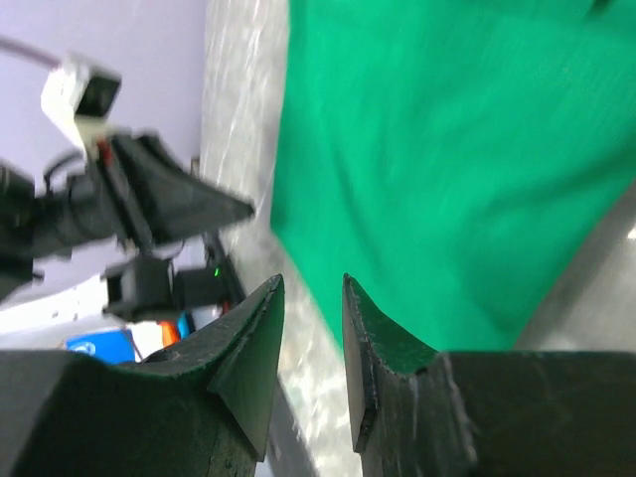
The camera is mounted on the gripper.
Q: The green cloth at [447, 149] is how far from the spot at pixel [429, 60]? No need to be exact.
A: Somewhere around 41 mm.
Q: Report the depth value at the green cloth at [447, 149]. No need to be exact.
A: The green cloth at [447, 149] sits about 170 mm away.
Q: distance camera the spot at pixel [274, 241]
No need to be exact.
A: Maybe 388 mm.
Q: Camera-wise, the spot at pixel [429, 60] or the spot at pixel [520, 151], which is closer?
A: Should be the spot at pixel [520, 151].
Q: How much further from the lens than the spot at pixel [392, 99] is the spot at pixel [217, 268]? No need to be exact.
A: 361 mm more distance.
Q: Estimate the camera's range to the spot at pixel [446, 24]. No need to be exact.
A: Approximately 161 mm.
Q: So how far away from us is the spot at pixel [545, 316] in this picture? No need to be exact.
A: Close to 142 mm.
